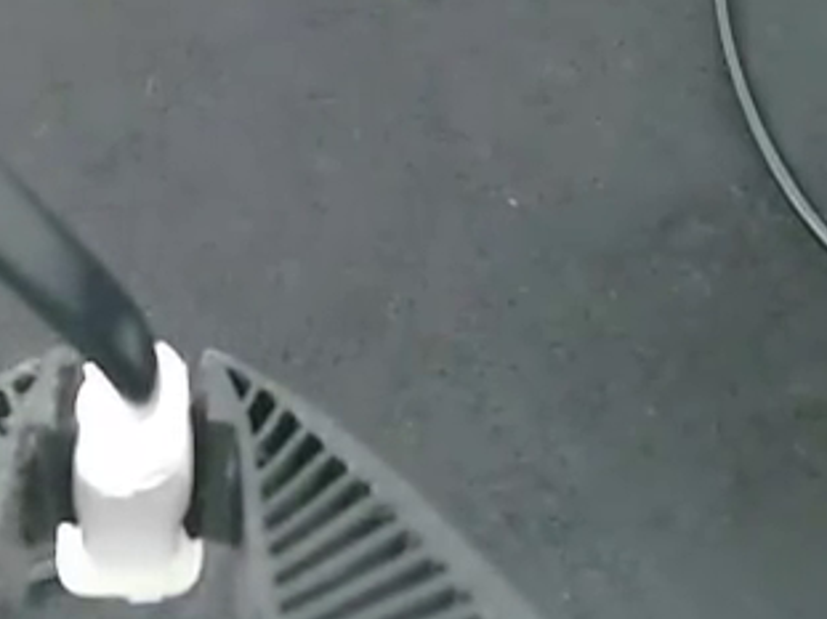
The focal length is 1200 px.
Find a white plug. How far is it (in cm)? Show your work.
Location: (131, 503)
Endpoints: (73, 471), (192, 471)
Apparent size = 192 − 73 = 119 px
Actual size ≈ 1.2 cm
Distance from the camera = focal length × actual size ÷ apparent size = 1200 × 1.2 ÷ 119 = 12.1 cm
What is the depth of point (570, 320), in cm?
25.5
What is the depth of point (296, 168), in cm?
29.1
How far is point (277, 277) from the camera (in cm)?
27.7
